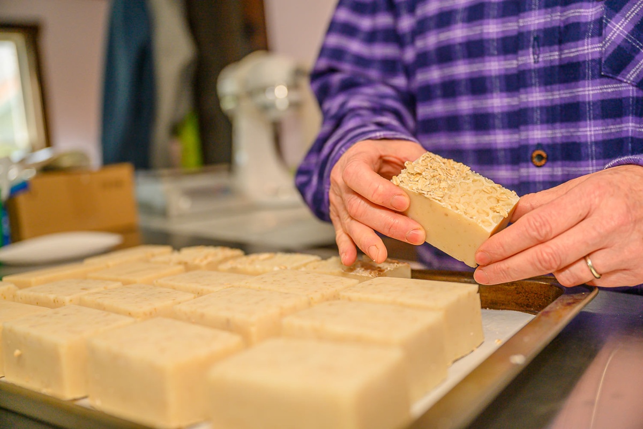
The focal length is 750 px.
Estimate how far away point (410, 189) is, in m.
0.430
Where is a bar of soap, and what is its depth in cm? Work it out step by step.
Position in the image: (382, 333)
Edge pixels: (284, 318), (445, 354)
Size in pixels = sqrt((445 - 284)^2 + (354 - 318)^2) = 165 px
Actual size ≈ 8.0 cm
Distance from the camera = focal length * actual size / size in pixels = 750 * 8.0 / 165 = 36.4 cm
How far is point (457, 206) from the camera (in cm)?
42.0
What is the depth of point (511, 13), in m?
0.499
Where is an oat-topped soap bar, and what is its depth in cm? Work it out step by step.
Position in the image: (454, 205)
Edge pixels: (402, 170), (496, 231)
Size in pixels = sqrt((496 - 402)^2 + (231 - 170)^2) = 112 px
Actual size ≈ 6.4 cm
Distance from the camera = focal length * actual size / size in pixels = 750 * 6.4 / 112 = 42.9 cm
